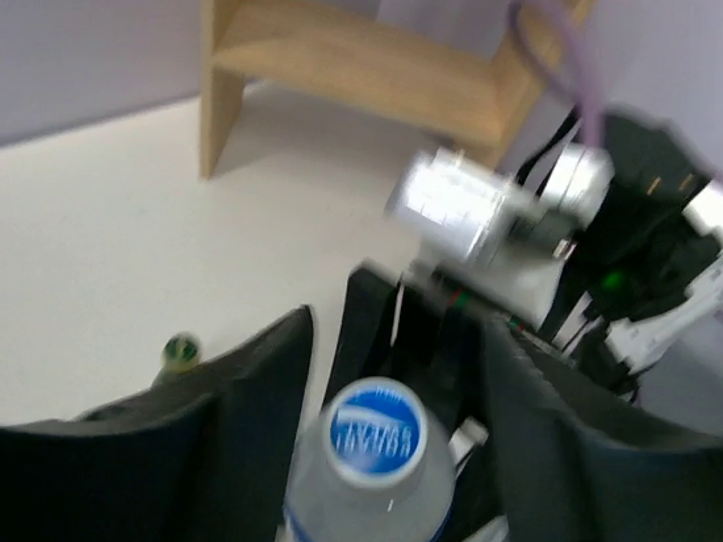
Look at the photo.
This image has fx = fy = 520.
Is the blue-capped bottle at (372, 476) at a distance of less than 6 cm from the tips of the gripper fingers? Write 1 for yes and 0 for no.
1
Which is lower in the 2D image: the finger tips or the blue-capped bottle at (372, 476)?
the blue-capped bottle at (372, 476)
